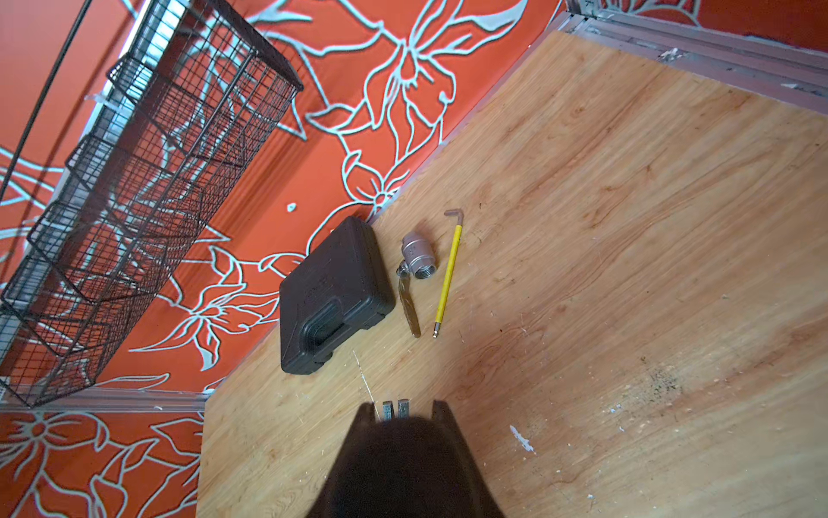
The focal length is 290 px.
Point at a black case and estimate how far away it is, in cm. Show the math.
Pixel: (334, 294)
Endpoints: (280, 348), (380, 253)
Apparent size = sqrt((380 - 280)^2 + (348 - 253)^2) = 138 px
Actual size ≈ 24.4 cm
Distance = focal length * actual size / apparent size = 290 * 24.4 / 138 = 51.3 cm
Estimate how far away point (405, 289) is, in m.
0.47
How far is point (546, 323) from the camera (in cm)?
33.0
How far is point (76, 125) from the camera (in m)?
0.37
